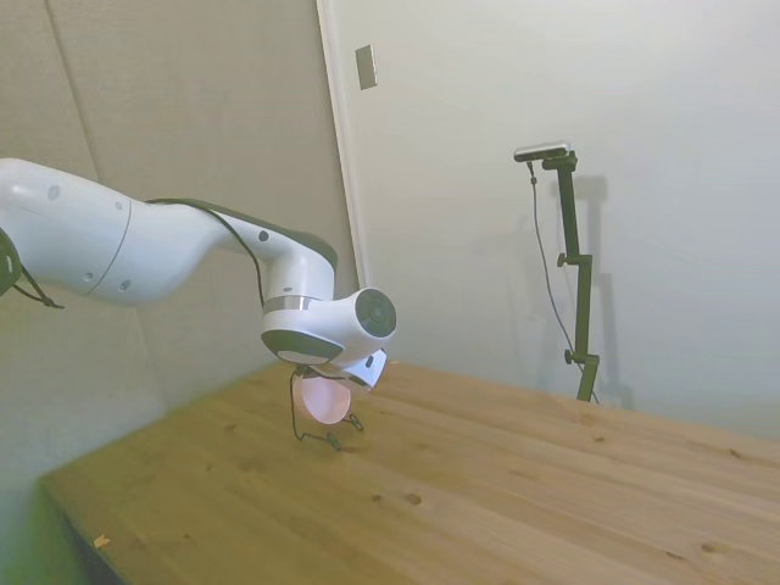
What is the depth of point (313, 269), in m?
0.655
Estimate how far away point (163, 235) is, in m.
0.482
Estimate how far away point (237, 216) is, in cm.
59.3
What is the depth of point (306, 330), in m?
0.619
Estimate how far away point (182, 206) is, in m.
0.534
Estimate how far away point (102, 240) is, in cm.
43.5
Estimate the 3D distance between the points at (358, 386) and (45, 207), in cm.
53.1
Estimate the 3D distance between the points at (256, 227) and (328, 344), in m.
0.177
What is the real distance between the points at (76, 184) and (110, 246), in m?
0.062
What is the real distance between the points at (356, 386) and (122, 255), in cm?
46.5
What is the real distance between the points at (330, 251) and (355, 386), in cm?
26.2
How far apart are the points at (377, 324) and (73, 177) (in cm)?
36.4
